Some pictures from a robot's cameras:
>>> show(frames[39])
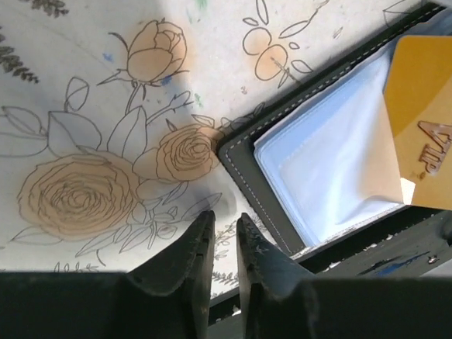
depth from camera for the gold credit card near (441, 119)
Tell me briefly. I'd estimate 14 centimetres.
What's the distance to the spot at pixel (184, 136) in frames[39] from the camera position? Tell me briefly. It's 12 centimetres away.
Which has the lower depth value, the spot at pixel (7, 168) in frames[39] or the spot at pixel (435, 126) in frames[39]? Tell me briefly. It looks like the spot at pixel (7, 168) in frames[39] is nearer.
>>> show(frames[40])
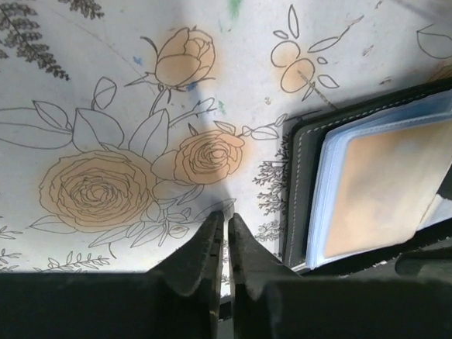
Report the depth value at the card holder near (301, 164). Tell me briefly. That's 13 centimetres.
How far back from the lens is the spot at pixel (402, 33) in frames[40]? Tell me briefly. Estimated at 11 centimetres.
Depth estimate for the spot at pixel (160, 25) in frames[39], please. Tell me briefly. About 9 centimetres from the camera.
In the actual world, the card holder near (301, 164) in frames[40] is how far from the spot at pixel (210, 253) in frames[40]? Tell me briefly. Just about 6 centimetres.
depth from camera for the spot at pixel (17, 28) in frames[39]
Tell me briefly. 8 centimetres or so.
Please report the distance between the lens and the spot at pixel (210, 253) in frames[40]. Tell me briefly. Estimated at 10 centimetres.
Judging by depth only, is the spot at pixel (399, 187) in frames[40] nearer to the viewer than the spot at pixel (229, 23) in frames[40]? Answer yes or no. no
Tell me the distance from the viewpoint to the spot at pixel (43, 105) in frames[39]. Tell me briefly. Around 9 centimetres.
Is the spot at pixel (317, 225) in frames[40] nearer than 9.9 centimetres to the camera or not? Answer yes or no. no
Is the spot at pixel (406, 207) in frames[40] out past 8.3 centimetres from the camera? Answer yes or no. yes
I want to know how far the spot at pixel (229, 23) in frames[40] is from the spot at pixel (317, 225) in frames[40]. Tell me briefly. Somewhere around 10 centimetres.
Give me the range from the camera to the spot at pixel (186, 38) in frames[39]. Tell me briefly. Close to 10 centimetres.
